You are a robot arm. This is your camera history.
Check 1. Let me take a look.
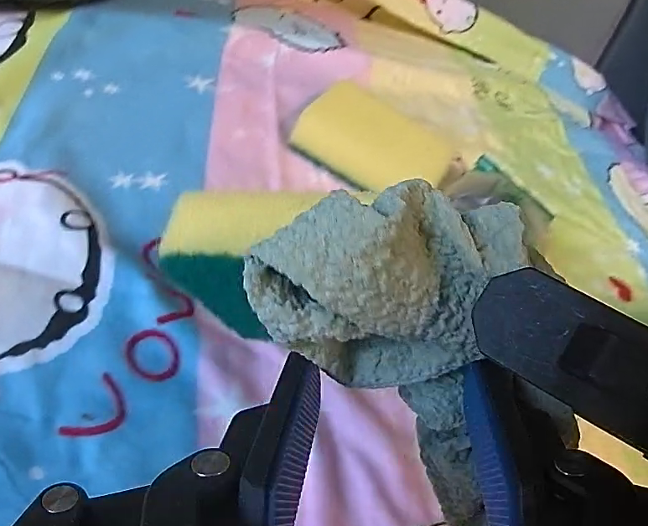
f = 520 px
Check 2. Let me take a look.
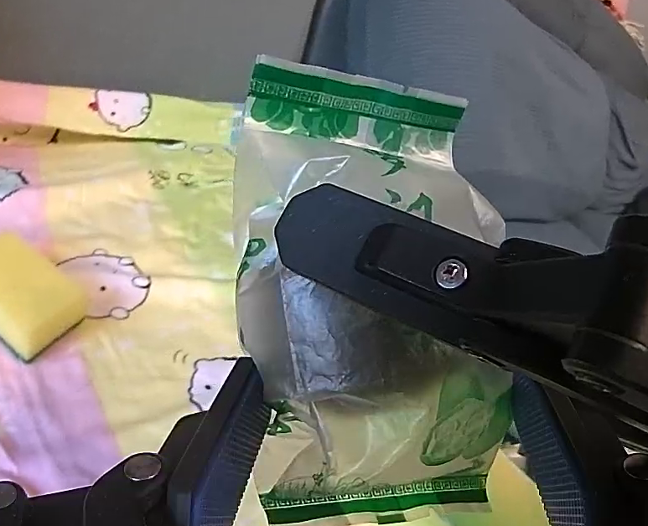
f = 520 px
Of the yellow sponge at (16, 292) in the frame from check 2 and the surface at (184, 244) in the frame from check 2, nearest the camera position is the yellow sponge at (16, 292) in the frame from check 2.
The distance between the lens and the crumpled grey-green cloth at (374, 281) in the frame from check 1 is 10cm.
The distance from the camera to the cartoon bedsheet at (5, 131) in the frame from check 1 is 23cm.
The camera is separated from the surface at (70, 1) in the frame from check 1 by 31cm.
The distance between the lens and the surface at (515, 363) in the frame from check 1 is 8cm.
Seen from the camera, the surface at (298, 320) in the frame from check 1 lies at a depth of 11cm.
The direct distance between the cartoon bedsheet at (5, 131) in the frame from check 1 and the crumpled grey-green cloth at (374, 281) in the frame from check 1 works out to 24cm.
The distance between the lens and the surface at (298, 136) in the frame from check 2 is 13cm.
